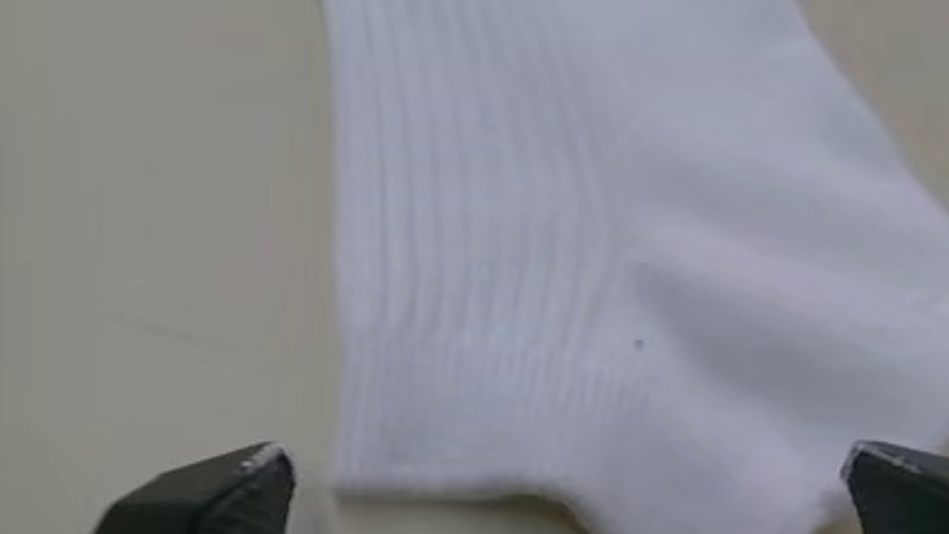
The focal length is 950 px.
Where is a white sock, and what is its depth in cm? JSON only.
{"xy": [651, 270], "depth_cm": 12.2}
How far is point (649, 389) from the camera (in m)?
0.12
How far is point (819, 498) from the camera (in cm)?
11.1
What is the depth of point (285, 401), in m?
0.12
